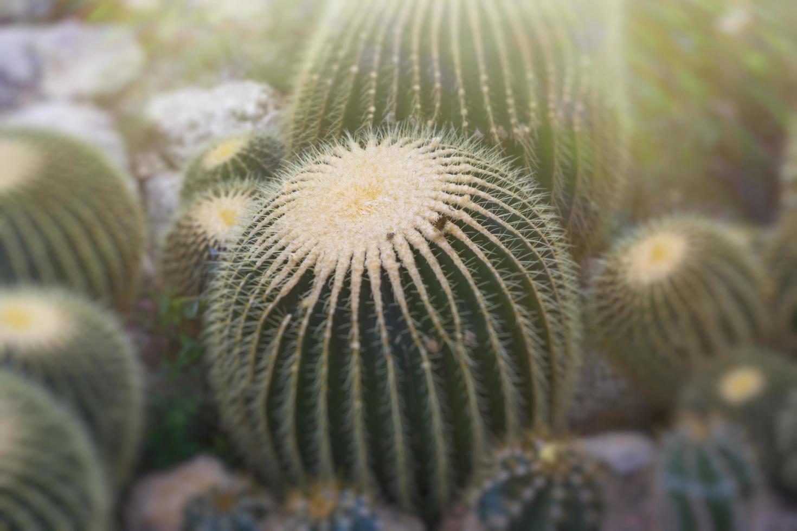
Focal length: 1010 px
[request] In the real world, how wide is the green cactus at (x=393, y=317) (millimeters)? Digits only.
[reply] 370
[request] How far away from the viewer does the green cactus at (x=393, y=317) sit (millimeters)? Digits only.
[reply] 955
